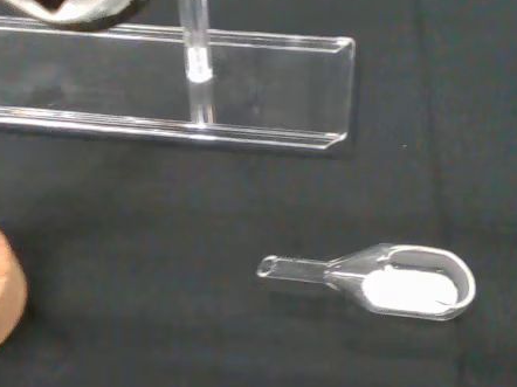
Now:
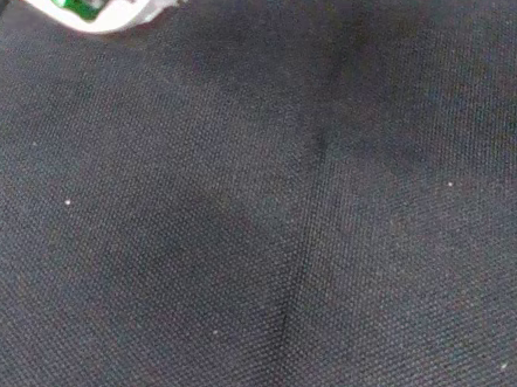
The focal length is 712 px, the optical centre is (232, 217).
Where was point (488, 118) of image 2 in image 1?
out of view
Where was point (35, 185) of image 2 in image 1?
out of view
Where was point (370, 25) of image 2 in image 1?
[474, 341]
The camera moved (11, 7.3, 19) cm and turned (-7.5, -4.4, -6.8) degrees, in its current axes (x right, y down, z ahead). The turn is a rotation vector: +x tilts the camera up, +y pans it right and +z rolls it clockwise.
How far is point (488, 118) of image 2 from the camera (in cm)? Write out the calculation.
Same point in image 1: out of view, so can't triangulate
Estimated depth ≈ 14.4 cm
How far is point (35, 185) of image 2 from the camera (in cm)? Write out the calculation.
Same point in image 1: out of view, so can't triangulate
Estimated depth ≈ 14.0 cm
